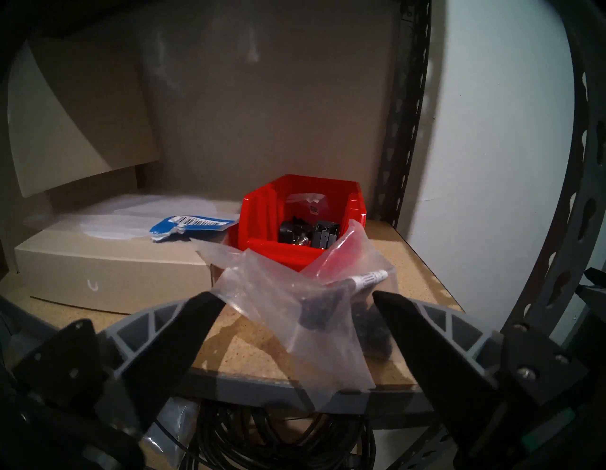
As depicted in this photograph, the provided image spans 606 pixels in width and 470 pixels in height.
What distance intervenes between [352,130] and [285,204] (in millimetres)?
189

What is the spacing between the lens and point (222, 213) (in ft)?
0.779

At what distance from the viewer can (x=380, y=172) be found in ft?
1.255

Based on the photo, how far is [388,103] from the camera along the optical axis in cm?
34.8

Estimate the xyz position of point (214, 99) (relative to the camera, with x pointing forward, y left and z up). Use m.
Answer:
(0.356, 0.144, 0.221)

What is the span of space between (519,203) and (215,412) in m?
0.702

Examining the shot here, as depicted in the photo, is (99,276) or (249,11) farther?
(249,11)

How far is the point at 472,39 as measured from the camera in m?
0.292

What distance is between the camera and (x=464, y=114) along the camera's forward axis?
34.6 centimetres

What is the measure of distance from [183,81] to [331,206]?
0.324 meters

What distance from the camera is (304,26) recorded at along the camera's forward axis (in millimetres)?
306

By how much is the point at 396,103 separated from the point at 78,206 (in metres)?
0.452

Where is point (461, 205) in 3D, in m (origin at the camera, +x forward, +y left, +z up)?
(0.408, -0.303, 0.054)

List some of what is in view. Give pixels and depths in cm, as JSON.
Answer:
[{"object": "red bin", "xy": [296, 223], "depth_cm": 29.4}]

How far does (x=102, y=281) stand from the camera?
5.51 inches

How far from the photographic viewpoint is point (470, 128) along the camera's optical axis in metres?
0.354

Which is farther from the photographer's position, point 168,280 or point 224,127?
point 224,127

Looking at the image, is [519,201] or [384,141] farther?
[519,201]
